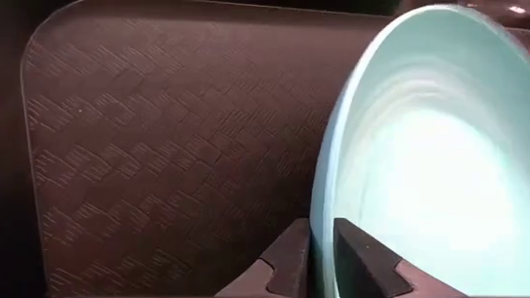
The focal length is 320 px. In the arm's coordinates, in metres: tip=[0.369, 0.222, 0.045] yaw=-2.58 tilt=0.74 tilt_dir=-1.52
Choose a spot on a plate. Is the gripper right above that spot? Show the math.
Plate: at (450, 186)
Spot straight below the gripper: (274, 244)
Gap right in the picture: about 0.097 m
Gap up in the picture: about 0.034 m
Picture right, in the arm's axes = (cos(yaw), sin(yaw)) = (cos(-2.58), sin(-2.58)) = (-0.846, -0.533)
Picture up, in the arm's axes = (-sin(yaw), cos(yaw)) = (0.533, -0.846)
Move = gap right * picture right + gap up * picture up = 0.097 * (-0.846, -0.533) + 0.034 * (0.533, -0.846) = (-0.064, -0.080) m
Goal = tip + move = (0.369, 0.222) + (-0.064, -0.080) = (0.305, 0.142) m
Length of the move = sqrt((-0.064)^2 + (-0.080)^2) = 0.102 m
Lined up (within 0.02 m)? 0.102 >= 0.02, so no
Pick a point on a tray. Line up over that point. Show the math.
Tray: at (166, 147)
Spot straight below the gripper: (274, 244)
Gap right in the picture: about -0.054 m
Gap up in the picture: about 0.042 m
Picture right, in the arm's axes = (cos(yaw), sin(yaw)) = (cos(-2.58), sin(-2.58)) = (-0.846, -0.533)
Picture up, in the arm's axes = (-sin(yaw), cos(yaw)) = (0.533, -0.846)
Move = gap right * picture right + gap up * picture up = -0.054 * (-0.846, -0.533) + 0.042 * (0.533, -0.846) = (0.068, -0.007) m
Goal = tip + move = (0.369, 0.222) + (0.068, -0.007) = (0.437, 0.215) m
Length of the move = sqrt(0.068^2 + (-0.007)^2) = 0.068 m
Lined up already (within 0.02 m)? 0.068 >= 0.02, so no
